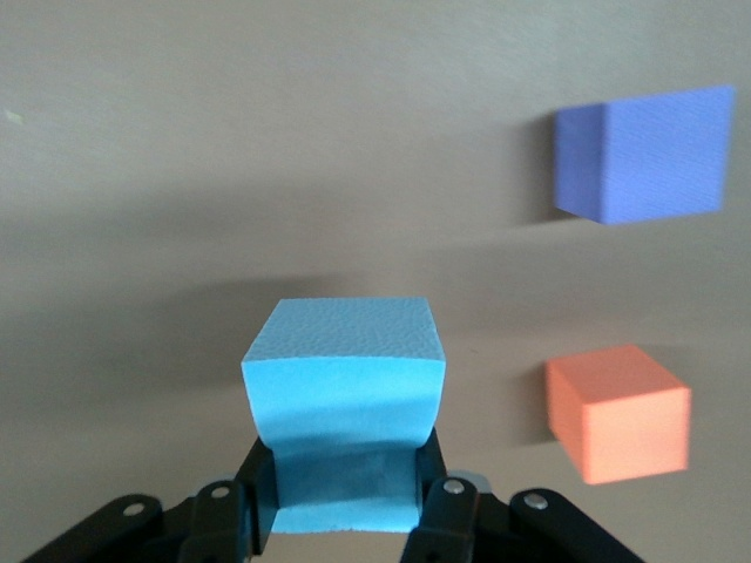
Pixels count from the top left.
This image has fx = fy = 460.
I'm about to grab the orange block seen at (618, 411). How wide is it?
1. 91 millimeters 2. 313 millimeters 3. 582 millimeters 4. 169 millimeters

1. 91 millimeters

distance from camera to the blue block seen at (343, 388)?
1. 63 millimeters 2. 30 millimeters 3. 132 millimeters

3. 132 millimeters

Depth to the purple block seen at (644, 154), please.
1. 218 millimeters 2. 527 millimeters 3. 339 millimeters

1. 218 millimeters

